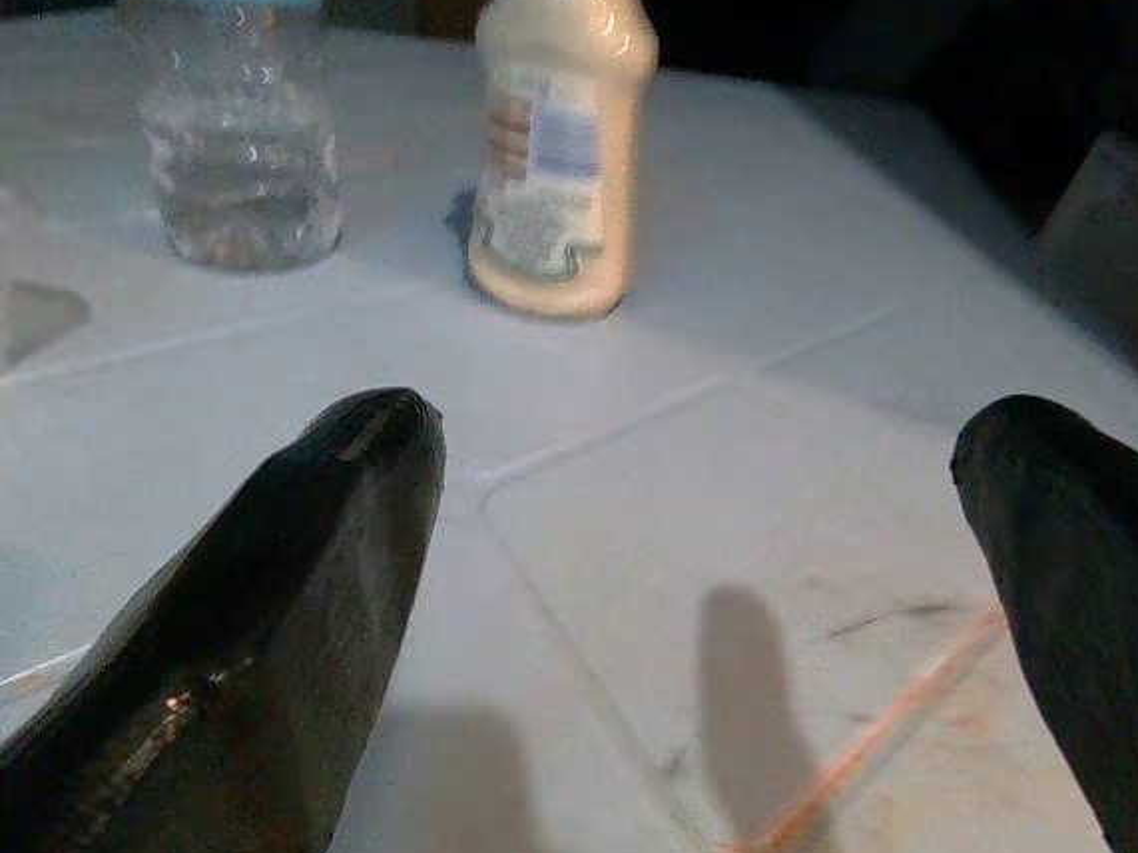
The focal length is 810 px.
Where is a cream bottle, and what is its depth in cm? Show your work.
Pixel: (569, 46)
Endpoints: (488, 108), (641, 114)
Apparent size = √((641 − 488)² + (114 − 108)²) = 153 px
Real size ≈ 4.8 cm
Distance from the camera = focal length × real size / apparent size = 810 × 4.8 / 153 = 25.4 cm
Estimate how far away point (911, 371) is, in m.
0.289
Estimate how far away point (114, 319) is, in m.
0.252
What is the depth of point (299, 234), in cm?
28.5
